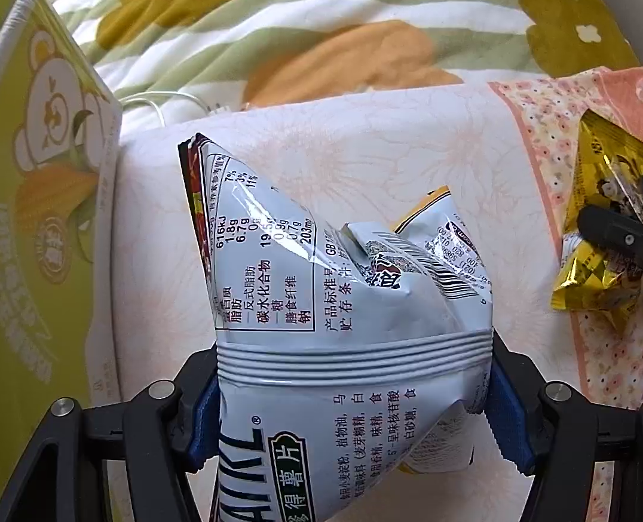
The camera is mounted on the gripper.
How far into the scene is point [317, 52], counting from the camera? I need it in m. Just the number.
0.418
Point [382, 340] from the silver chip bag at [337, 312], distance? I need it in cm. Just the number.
1.1
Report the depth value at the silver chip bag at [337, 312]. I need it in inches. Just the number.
2.9
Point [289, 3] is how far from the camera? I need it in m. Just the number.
0.420
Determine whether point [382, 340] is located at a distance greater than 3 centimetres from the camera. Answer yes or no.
Yes.
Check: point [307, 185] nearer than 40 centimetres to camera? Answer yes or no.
Yes.
